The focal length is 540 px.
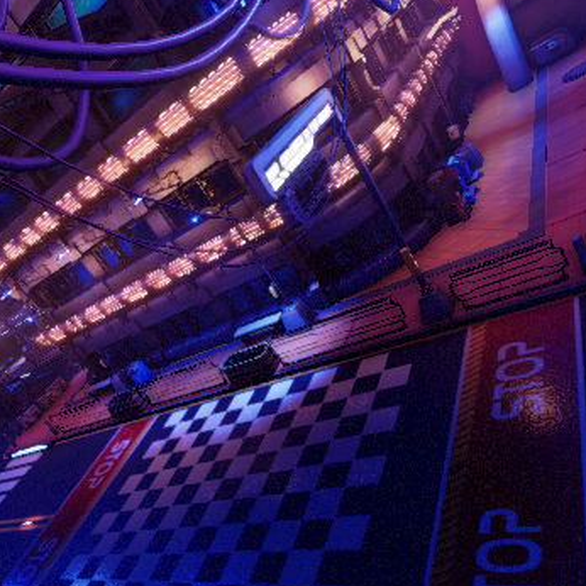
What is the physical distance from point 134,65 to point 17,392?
113ft

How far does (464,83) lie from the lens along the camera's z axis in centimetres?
3932

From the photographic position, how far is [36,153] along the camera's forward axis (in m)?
23.8

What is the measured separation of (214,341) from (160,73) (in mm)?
20980

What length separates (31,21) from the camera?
20473 millimetres

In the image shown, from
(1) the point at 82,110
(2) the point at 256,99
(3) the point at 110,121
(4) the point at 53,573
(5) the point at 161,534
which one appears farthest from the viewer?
(3) the point at 110,121

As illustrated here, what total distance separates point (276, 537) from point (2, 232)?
21.8 metres

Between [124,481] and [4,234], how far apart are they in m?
14.8

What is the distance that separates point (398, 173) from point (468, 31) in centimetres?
2127

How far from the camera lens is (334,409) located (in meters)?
16.2

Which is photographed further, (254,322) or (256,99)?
(254,322)

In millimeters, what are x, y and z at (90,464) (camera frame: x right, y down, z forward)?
(-9086, 7699, 22436)

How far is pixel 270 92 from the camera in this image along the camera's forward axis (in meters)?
19.7

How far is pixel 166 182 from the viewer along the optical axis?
2112cm

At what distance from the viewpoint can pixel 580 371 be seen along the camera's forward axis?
12.5 m

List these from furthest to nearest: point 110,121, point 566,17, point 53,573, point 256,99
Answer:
point 566,17, point 110,121, point 256,99, point 53,573

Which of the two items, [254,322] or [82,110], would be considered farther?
[254,322]

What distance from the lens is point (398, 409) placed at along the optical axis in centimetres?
1459

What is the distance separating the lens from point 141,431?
22592mm

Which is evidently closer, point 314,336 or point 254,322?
point 314,336

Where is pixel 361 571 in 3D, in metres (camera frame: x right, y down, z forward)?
(1.38, 5.64, 10.49)

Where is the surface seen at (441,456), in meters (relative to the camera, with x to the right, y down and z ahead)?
(3.25, 3.72, 12.29)

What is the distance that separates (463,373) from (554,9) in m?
28.0
